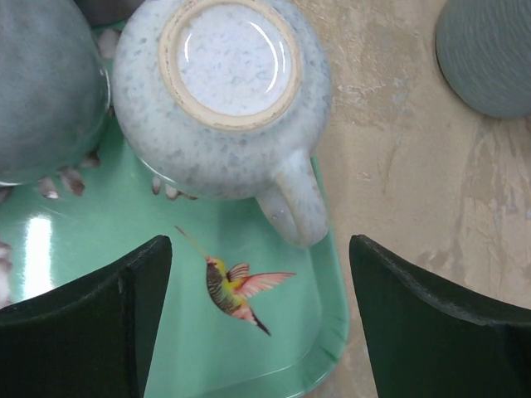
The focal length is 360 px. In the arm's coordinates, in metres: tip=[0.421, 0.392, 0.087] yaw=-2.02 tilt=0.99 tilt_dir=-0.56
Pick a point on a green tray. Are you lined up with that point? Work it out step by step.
Green tray: pixel (53, 238)
Spot straight below the gripper: (242, 239)
Error right in the picture ≈ -0.105 m
Error up in the picture ≈ 0.001 m
Picture right, in the arm's axes = (cos(yaw), sin(yaw)) = (cos(-2.02), sin(-2.02)) = (-0.434, -0.901)
Picture up, in the arm's axes = (-sin(yaw), cos(yaw)) = (0.901, -0.434)
Move = error right × picture right + error up × picture up = -0.105 × (-0.434, -0.901) + 0.001 × (0.901, -0.434) = (0.046, 0.094) m
Target = tip + move = (0.421, 0.392) + (0.046, 0.094) = (0.467, 0.486) m
Distance to move = √(0.046² + 0.094²) = 0.105 m
Lined up (within 0.02 m)? 0.105 ≥ 0.02, so no
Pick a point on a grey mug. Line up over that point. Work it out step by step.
Grey mug: pixel (522, 50)
Spot straight below the gripper: (242, 239)
Error right in the picture ≈ 0.145 m
Error up in the picture ≈ 0.102 m
Picture right, in the arm's axes = (cos(yaw), sin(yaw)) = (cos(-2.02), sin(-2.02)) = (-0.434, -0.901)
Picture up, in the arm's axes = (-sin(yaw), cos(yaw)) = (0.901, -0.434)
Move = error right × picture right + error up × picture up = 0.145 × (-0.434, -0.901) + 0.102 × (0.901, -0.434) = (0.029, -0.175) m
Target = tip + move = (0.421, 0.392) + (0.029, -0.175) = (0.450, 0.217) m
Distance to move = √(0.029² + (-0.175)²) = 0.177 m
Lined up already (within 0.02 m)? 0.177 ≥ 0.02, so no
